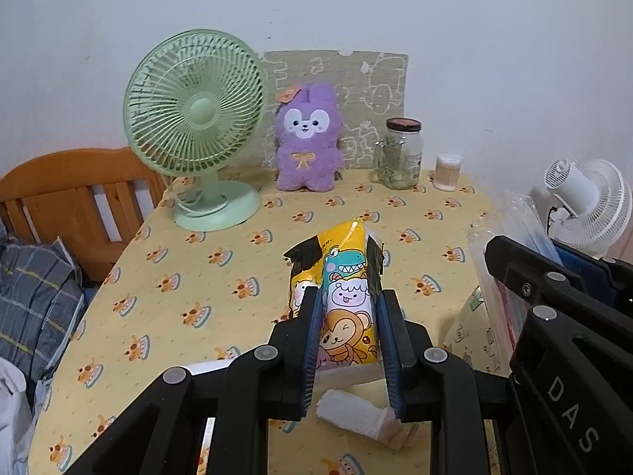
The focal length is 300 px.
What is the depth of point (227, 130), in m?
0.40
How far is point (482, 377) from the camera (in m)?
0.07
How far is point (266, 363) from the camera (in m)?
0.07
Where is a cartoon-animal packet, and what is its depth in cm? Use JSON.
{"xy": [342, 259], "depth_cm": 12.9}
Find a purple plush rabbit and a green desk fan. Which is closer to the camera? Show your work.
Purple plush rabbit: pixel (307, 126), depth ≈ 56.8 cm
Green desk fan: pixel (192, 102), depth ≈ 33.3 cm
Compare the depths: 33.3 < 56.8
Closer to the camera: green desk fan
